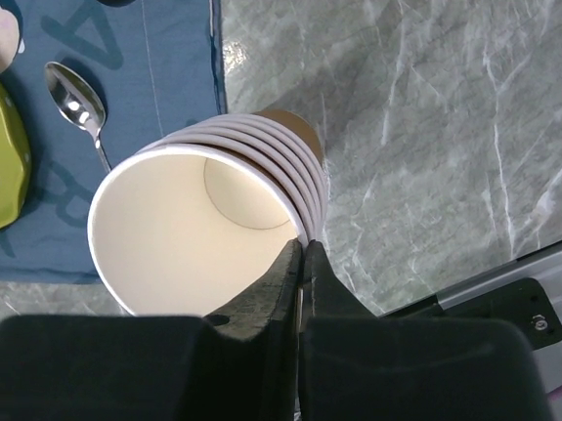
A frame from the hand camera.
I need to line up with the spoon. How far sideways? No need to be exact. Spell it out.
Seventeen centimetres left.
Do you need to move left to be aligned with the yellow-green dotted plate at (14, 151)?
Yes.
